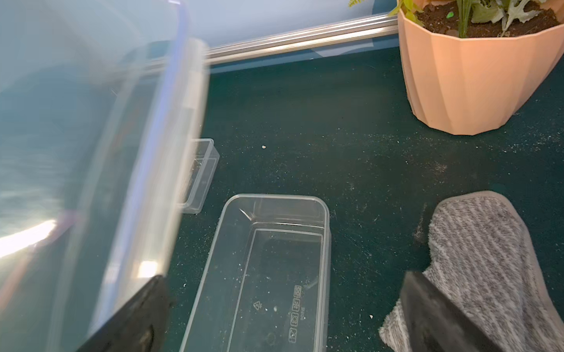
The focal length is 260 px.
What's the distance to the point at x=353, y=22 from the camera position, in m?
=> 0.491 m.
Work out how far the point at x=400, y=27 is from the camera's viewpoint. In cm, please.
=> 34.3 cm.
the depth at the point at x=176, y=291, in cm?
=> 43.4 cm.
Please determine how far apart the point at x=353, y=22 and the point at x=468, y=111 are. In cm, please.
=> 26.5 cm.
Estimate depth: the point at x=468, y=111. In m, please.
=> 0.360 m.
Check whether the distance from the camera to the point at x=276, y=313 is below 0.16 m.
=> No.
